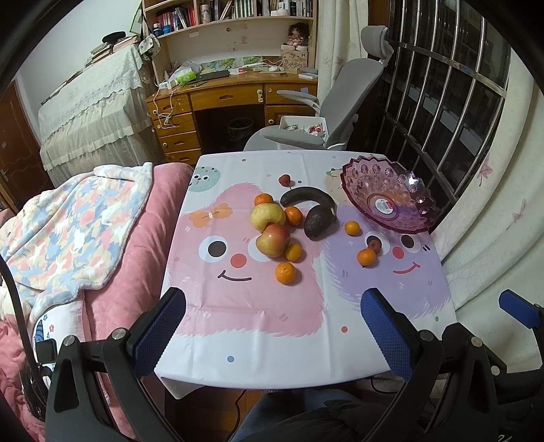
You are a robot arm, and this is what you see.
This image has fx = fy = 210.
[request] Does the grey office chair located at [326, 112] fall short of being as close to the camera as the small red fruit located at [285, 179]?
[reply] Yes.
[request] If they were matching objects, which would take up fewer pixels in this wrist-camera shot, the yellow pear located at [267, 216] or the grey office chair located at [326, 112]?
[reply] The grey office chair.
